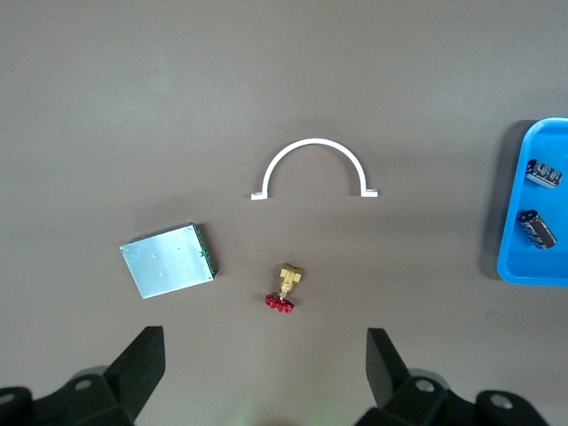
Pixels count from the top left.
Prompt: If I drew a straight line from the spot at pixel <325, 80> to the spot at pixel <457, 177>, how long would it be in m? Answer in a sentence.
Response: It's about 0.261 meters.

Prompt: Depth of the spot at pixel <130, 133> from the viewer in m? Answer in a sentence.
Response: That's 0.544 meters.

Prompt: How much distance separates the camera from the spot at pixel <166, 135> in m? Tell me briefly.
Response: 0.544 meters, roughly.

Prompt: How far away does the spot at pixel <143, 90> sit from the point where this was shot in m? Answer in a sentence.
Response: The camera is 0.528 meters from the spot at pixel <143, 90>.

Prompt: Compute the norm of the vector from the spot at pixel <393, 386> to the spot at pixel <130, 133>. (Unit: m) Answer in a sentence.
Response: I'd say 0.549 meters.

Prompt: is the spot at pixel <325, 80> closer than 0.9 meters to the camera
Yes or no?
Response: yes

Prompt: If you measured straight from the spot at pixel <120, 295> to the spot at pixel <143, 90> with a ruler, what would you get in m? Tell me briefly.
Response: 0.356 meters or so.

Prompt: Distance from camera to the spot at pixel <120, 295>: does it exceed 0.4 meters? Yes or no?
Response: yes

